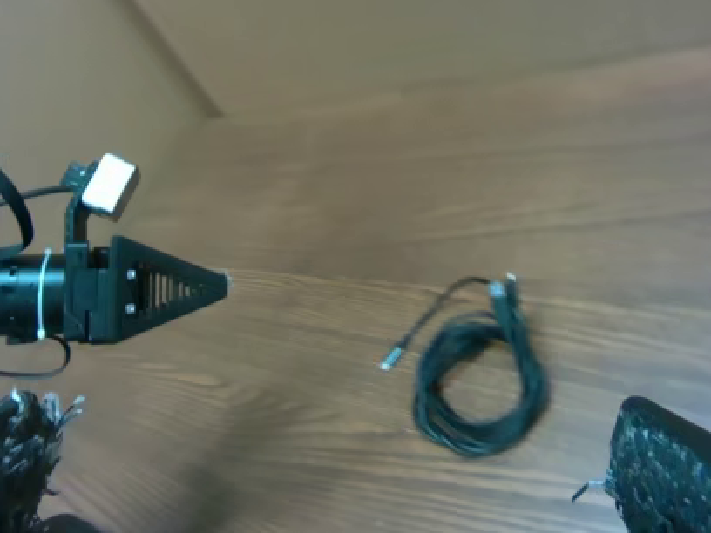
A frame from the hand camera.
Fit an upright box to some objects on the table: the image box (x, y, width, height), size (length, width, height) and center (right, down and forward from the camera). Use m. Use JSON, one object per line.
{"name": "coiled black cable", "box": [382, 275, 165, 183], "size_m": [0.164, 0.129, 0.055], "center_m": [0.114, 0.086, 0.529]}

